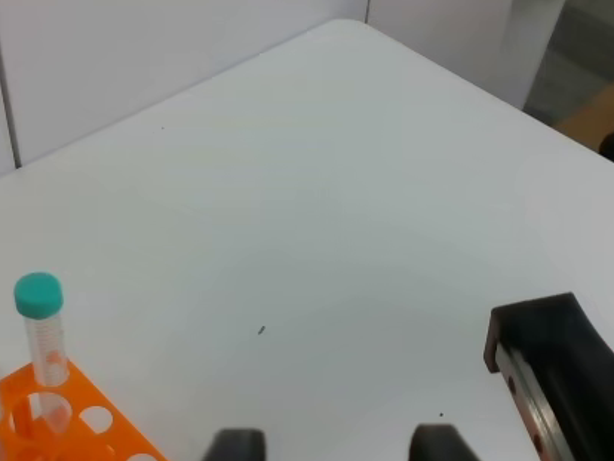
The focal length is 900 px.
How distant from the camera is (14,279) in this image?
1.882 feet

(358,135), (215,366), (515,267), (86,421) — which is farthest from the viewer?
(358,135)

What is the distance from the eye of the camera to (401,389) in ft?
1.747

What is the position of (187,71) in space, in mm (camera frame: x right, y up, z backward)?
(-96, 128, -732)

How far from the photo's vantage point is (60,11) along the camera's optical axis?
601 millimetres

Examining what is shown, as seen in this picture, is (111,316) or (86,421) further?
(111,316)

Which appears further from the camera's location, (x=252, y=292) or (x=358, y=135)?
(x=358, y=135)

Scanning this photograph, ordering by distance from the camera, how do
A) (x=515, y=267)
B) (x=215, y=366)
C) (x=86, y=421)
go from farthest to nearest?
(x=515, y=267) > (x=215, y=366) > (x=86, y=421)

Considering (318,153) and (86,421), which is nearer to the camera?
(86,421)

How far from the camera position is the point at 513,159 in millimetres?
730

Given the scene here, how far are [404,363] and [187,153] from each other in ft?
0.807

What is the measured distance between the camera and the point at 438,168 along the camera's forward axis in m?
0.706

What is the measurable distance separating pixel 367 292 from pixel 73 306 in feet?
0.616

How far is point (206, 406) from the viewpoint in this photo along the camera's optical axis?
1.673 feet

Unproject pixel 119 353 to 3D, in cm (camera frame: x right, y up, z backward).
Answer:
(-11.1, -7.3, -53.3)

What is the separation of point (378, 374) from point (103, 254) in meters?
0.200

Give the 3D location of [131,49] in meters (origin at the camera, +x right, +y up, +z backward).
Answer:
(-0.129, 0.133, -0.670)

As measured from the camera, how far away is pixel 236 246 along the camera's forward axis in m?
0.614

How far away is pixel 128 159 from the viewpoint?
673mm

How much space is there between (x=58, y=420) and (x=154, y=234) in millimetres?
193

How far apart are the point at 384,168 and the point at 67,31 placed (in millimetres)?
252

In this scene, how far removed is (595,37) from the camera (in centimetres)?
219.3

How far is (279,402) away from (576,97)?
1615mm
